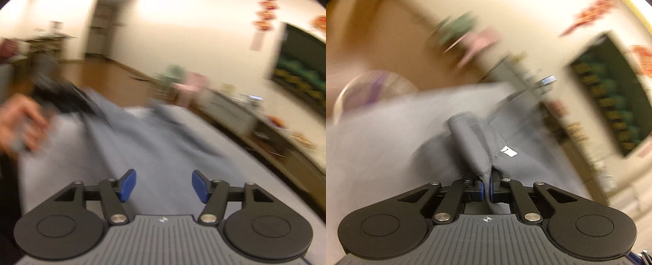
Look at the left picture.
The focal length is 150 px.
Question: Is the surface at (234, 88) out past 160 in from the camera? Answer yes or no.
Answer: no

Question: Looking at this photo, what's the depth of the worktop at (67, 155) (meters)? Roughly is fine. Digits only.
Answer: 0.31

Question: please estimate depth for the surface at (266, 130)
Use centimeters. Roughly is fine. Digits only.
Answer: 152

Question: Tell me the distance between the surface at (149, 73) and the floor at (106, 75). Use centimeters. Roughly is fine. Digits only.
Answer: 98

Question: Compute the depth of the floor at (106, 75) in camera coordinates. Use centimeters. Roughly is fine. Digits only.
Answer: 269

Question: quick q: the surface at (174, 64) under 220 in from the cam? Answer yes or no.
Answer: yes

